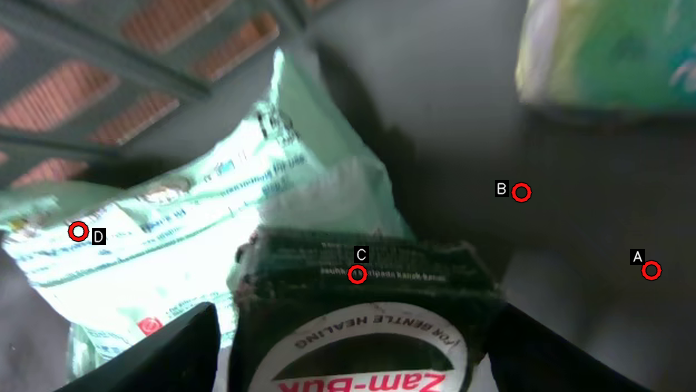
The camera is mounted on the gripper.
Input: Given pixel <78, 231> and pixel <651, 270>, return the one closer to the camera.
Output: The closer one is pixel <78, 231>.
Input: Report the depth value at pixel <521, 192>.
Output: That's 4.5 inches.
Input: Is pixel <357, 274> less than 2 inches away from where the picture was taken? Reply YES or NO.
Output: NO
